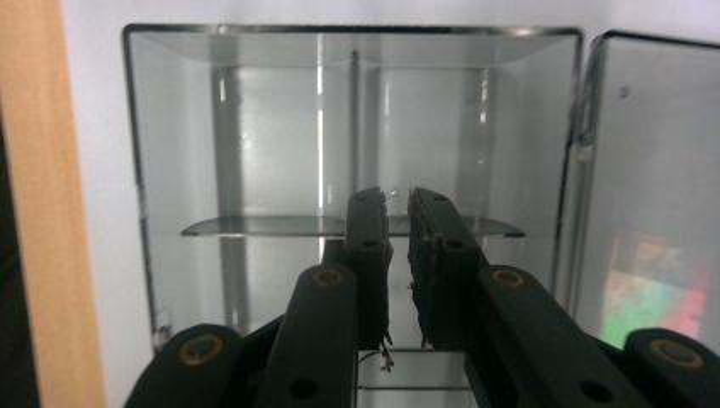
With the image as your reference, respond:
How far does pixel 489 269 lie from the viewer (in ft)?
0.235

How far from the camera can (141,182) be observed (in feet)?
0.335

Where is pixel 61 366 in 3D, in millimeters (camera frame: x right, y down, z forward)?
(-149, 81, 184)

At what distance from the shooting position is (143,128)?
0.103 meters

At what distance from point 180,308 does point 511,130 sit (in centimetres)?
13.9

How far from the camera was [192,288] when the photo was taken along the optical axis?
143mm

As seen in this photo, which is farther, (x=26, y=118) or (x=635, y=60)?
(x=26, y=118)

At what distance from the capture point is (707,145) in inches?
5.66

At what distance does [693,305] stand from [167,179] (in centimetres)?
21.5

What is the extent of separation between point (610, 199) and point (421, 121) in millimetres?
83

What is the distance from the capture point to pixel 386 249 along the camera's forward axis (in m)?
0.082

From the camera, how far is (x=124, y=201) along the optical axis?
0.487 feet

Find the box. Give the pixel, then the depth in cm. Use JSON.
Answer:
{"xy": [168, 128], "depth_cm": 12.8}

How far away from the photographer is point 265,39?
3.97 inches

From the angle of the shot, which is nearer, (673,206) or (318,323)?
(318,323)

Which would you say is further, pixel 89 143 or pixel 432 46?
pixel 89 143

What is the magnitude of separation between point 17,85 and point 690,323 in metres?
0.309

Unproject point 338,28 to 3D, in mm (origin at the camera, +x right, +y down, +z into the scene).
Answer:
(-5, -45, 93)
